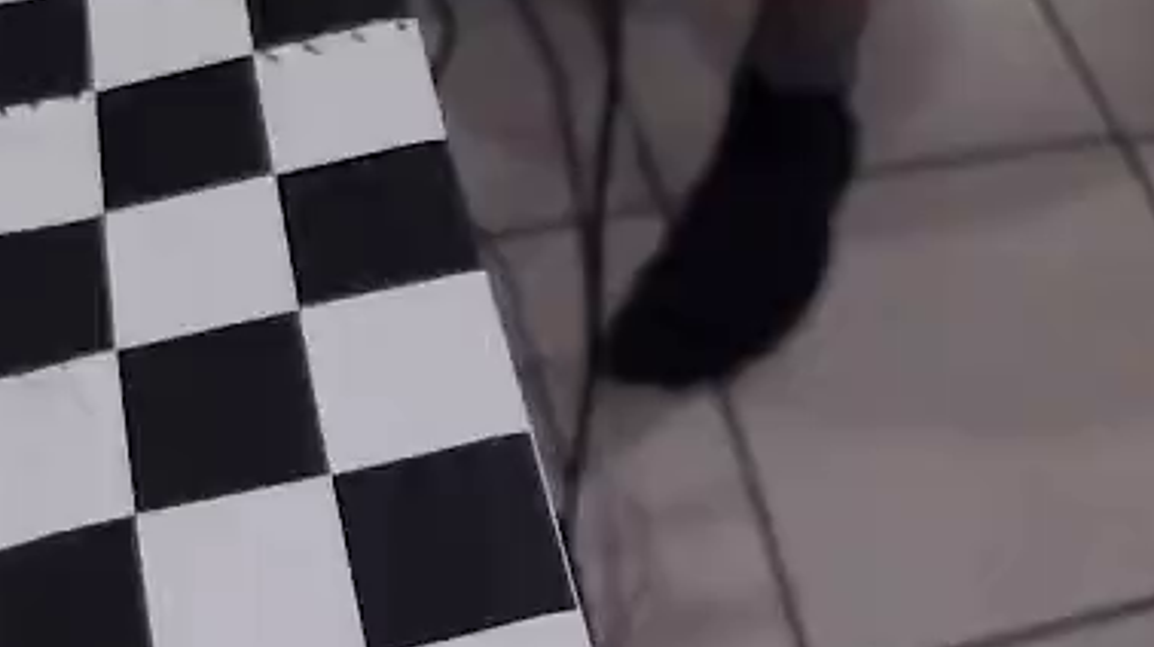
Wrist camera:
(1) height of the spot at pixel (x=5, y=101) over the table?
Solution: 0.0 centimetres
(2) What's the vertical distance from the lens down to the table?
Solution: 14.5 centimetres
